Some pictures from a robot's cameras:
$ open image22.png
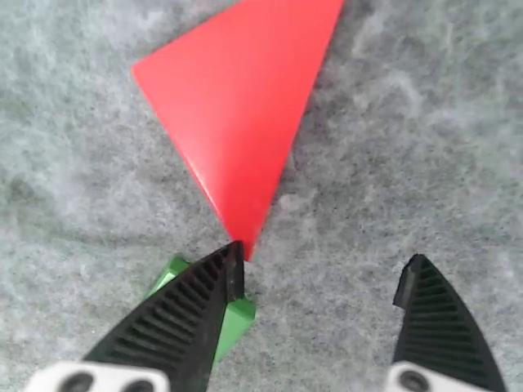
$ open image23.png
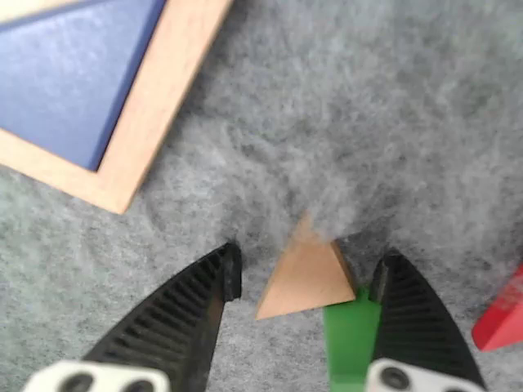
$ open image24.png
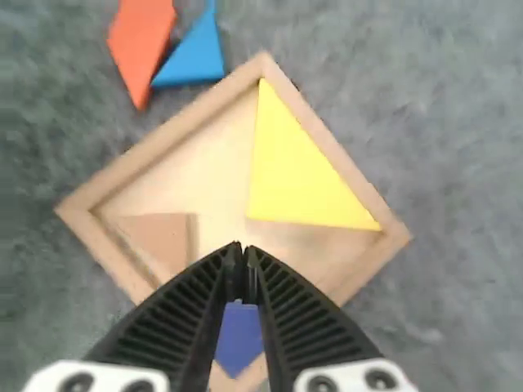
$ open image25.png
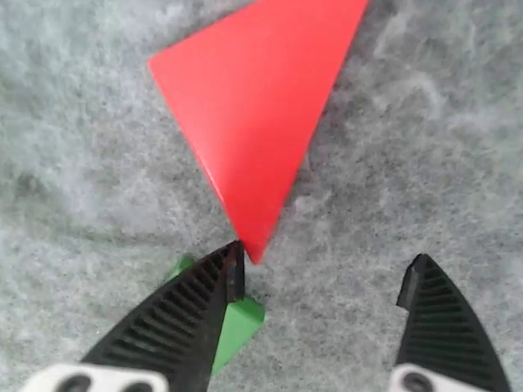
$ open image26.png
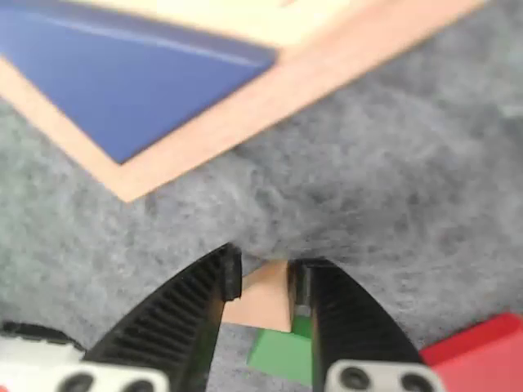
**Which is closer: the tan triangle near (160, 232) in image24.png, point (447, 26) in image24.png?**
tan triangle near (160, 232) in image24.png

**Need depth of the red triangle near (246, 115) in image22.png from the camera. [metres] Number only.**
0.107

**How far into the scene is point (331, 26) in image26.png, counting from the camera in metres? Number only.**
0.071

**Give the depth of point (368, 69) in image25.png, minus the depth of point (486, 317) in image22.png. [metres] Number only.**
-0.030

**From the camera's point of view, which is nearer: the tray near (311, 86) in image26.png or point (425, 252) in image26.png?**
tray near (311, 86) in image26.png

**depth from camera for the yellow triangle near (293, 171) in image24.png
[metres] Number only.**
0.189

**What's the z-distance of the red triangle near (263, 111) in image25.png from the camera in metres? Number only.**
0.106

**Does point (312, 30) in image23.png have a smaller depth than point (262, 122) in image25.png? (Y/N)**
Y.

